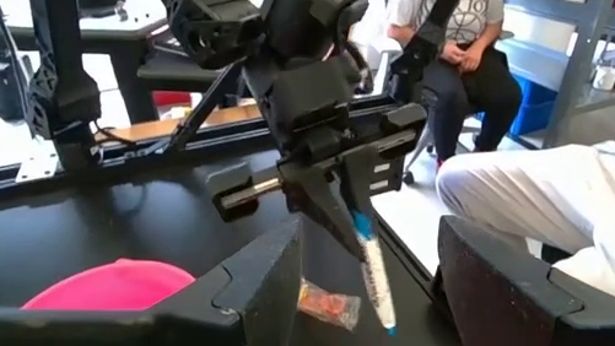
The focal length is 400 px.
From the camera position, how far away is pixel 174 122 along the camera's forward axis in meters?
0.778

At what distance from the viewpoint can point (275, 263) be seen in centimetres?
7.6

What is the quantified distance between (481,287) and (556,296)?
1.8 centimetres

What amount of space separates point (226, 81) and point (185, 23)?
0.954 ft

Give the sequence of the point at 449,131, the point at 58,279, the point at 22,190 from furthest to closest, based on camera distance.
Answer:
the point at 449,131
the point at 22,190
the point at 58,279

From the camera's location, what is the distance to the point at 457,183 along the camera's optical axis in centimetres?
89.5

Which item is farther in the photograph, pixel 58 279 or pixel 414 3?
pixel 414 3

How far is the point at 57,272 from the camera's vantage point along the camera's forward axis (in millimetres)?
469

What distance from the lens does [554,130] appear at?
1864 mm

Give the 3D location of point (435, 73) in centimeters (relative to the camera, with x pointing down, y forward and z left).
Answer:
(-42.6, 166.2, -54.4)

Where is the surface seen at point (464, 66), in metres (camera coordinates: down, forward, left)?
(-0.466, 1.705, -0.690)

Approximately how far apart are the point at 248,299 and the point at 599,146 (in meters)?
0.998

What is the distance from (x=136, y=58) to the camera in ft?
2.839

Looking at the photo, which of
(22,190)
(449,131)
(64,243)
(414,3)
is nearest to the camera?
(64,243)

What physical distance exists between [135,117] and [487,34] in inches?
59.31

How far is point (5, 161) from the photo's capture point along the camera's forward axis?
0.659 m

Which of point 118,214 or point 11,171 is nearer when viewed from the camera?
point 118,214

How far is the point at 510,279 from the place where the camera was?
2.67 inches

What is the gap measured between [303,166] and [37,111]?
1.540ft

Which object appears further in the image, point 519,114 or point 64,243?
point 519,114

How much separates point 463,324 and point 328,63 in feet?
0.745

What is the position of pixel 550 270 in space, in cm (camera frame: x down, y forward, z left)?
(1.8, 7.0, -4.4)

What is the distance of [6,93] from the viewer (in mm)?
2635
